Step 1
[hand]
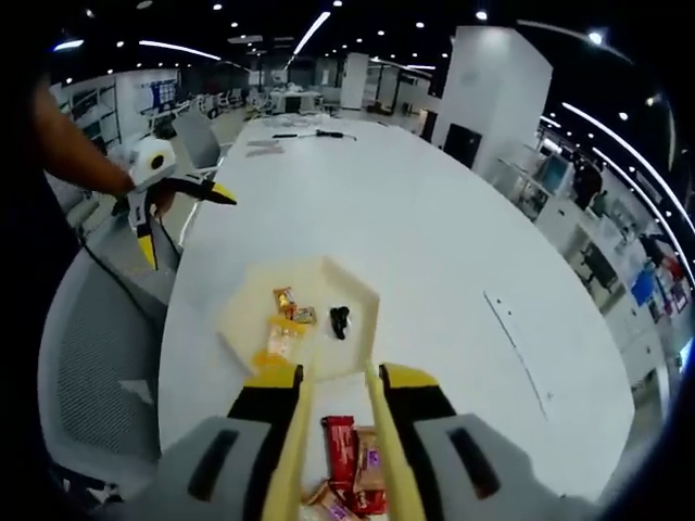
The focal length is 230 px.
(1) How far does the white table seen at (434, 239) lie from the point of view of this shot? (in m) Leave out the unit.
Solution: 0.50
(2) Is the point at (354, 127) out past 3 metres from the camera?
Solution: no
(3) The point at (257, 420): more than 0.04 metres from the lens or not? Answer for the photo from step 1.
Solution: yes
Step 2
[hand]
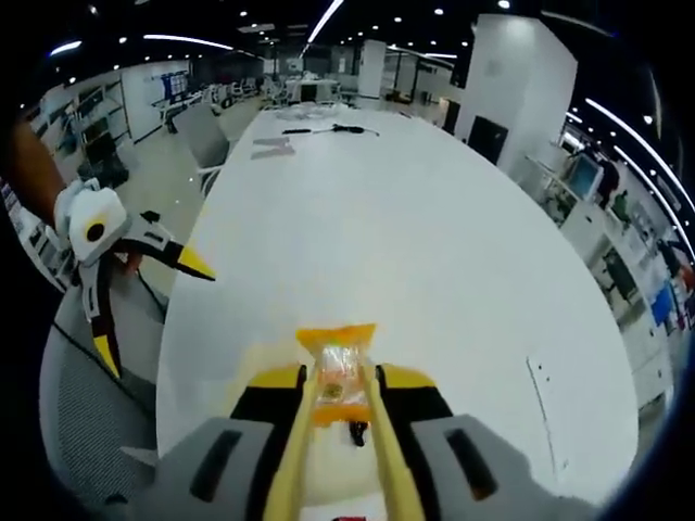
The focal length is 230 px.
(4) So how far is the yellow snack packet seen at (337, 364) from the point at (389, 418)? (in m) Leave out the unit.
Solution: 0.06
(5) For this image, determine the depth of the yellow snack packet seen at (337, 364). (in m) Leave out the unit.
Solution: 0.12
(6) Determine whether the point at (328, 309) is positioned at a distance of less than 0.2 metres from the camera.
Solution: no
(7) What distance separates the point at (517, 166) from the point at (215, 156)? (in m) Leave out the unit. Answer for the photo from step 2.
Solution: 2.91
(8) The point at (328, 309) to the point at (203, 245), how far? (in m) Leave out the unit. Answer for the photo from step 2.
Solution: 0.27
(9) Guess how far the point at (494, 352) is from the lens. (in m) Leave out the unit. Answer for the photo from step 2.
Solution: 0.29
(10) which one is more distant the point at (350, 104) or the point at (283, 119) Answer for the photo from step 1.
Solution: point at (350, 104)
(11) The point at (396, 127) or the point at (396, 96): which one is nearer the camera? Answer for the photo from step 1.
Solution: point at (396, 127)
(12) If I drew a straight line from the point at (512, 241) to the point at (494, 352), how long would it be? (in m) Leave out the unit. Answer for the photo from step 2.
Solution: 0.35
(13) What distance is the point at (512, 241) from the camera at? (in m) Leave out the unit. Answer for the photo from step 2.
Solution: 0.48
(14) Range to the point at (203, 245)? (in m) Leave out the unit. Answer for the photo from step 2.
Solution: 0.38
